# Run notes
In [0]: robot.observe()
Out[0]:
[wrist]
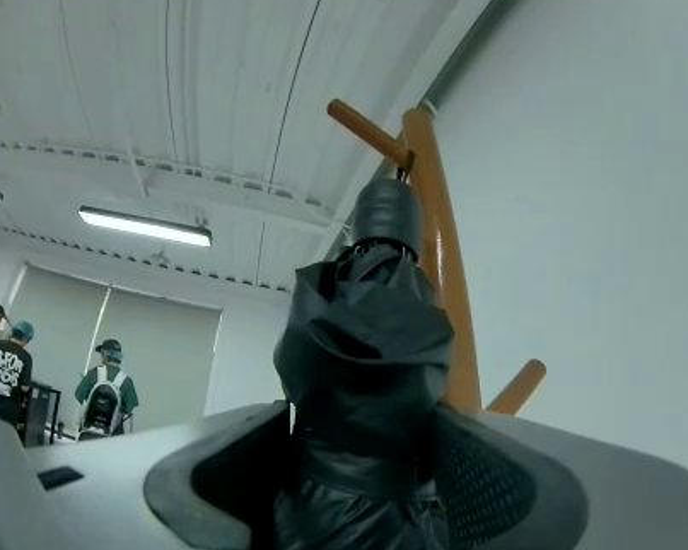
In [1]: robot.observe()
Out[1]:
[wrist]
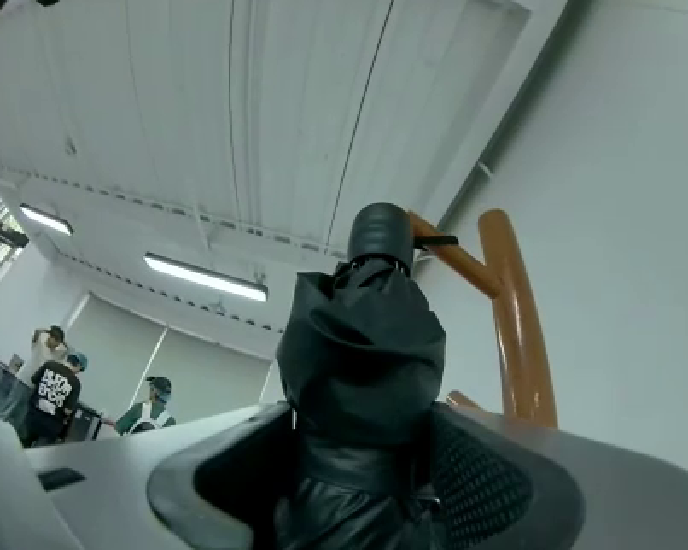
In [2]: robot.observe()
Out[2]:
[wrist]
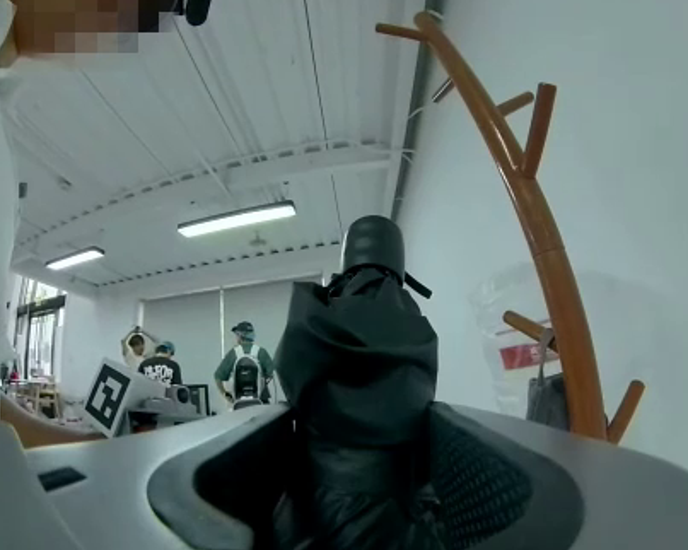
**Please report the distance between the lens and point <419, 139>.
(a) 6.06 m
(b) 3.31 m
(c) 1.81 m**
c

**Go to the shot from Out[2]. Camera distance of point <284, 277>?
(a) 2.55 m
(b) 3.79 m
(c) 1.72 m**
b

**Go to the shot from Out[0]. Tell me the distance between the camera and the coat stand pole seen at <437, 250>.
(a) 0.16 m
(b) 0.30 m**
a

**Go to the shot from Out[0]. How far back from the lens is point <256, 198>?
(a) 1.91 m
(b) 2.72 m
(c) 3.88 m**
a

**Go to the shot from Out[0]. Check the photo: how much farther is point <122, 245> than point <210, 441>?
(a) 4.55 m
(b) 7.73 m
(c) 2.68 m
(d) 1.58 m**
c

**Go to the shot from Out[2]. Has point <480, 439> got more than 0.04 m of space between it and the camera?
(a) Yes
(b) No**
a

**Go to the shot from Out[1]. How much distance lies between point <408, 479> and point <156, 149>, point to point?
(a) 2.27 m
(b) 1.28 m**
a

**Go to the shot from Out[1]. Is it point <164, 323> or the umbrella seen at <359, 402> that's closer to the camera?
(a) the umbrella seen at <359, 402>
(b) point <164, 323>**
a

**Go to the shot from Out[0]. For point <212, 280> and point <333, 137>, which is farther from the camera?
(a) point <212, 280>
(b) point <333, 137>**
a

